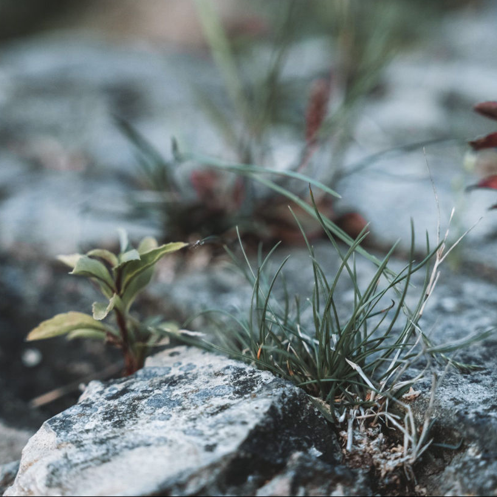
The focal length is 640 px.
Judging by the image, how wide do you think the small green plant at <117, 302> is? Roughly is fine.
=> That'd be about 5 centimetres.
Judging by the image, how wide do you think the clump of grass at <346, 339> is? Roughly is fine.
=> That'd be about 9 centimetres.
depth from camera for the small green plant at <117, 302>
Roughly is fine.
=> About 23 centimetres from the camera.
